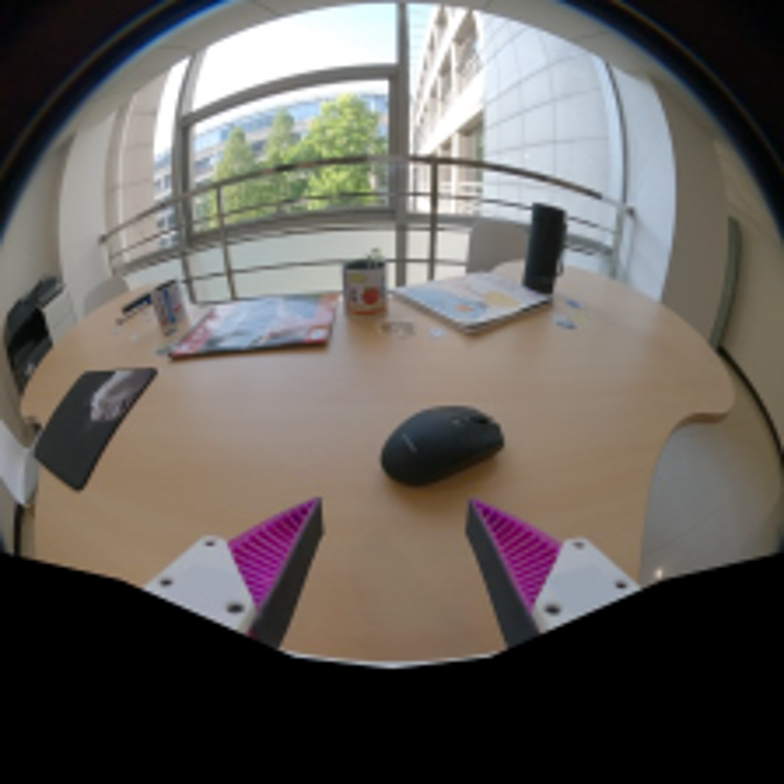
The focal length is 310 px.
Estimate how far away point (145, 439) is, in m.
0.266
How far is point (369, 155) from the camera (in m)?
1.283
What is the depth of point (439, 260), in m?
1.683
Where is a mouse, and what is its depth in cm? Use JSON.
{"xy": [432, 446], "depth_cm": 23.2}
